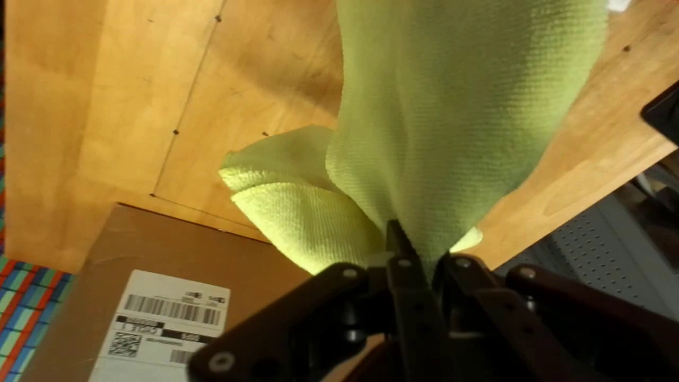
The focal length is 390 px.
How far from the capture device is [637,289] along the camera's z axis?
914 millimetres

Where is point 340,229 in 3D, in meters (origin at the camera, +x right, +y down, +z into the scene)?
(0.000, 0.017, 0.182)

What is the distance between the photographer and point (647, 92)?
1.188 feet

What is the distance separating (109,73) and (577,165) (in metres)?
0.474

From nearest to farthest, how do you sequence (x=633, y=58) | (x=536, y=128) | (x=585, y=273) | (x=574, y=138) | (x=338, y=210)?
(x=536, y=128)
(x=338, y=210)
(x=633, y=58)
(x=574, y=138)
(x=585, y=273)

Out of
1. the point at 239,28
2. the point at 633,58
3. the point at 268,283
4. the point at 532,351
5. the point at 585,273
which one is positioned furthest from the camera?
the point at 585,273

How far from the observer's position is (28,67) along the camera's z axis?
335mm

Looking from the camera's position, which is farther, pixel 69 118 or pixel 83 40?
pixel 69 118

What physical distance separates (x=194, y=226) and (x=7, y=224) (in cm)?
23.1

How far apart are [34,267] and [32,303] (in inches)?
2.90

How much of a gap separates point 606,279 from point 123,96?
3.628 feet

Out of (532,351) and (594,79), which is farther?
(594,79)

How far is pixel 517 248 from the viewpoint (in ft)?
1.729

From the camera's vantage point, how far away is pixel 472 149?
12.5 cm

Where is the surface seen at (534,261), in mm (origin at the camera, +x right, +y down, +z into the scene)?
(502, 179, 1013)

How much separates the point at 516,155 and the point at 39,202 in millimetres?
524

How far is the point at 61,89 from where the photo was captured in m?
0.351

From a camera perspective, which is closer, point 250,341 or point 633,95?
point 250,341

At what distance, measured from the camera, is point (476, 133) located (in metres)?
0.124

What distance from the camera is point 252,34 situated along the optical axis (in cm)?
31.9

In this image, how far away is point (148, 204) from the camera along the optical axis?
45.8 cm

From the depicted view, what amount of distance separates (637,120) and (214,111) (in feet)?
1.352

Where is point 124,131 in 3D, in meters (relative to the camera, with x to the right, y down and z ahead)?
(-0.215, -0.061, 0.385)
